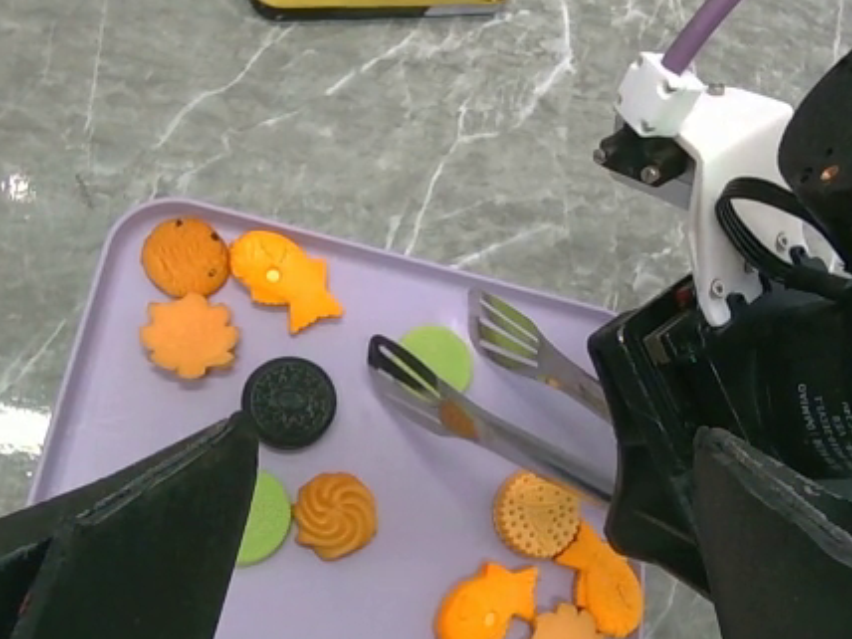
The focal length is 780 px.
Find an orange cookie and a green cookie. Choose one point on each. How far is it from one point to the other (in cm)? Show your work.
Orange cookie: at (184, 253), depth ≈ 38.6 cm
Green cookie: at (269, 522), depth ≈ 36.6 cm
Difference in the image plane ≈ 13.8 cm
Depth difference = 38.6 - 36.6 = 2.0 cm
Distance = √(difference in the image plane² + depth difference²) = √(13.8² + 2.0²) = 13.9 cm
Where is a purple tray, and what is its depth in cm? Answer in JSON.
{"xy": [349, 622], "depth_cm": 37.5}
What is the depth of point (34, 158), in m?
0.382
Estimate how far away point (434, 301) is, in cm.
44.3
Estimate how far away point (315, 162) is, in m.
0.442
